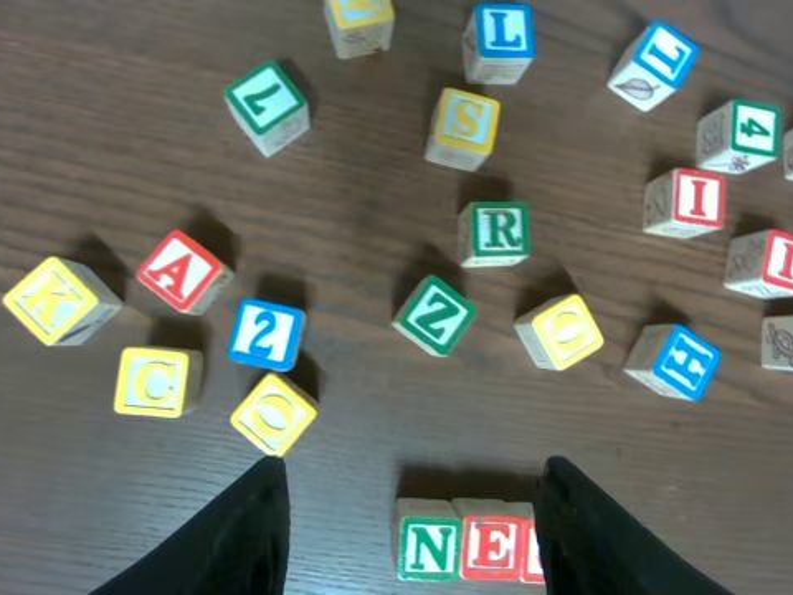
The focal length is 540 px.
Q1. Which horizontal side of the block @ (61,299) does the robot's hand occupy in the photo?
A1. right

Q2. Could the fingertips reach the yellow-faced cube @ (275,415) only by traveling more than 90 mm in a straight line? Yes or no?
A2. yes

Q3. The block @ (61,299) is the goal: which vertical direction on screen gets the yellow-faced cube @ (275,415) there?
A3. up

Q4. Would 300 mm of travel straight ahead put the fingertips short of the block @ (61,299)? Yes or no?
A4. no

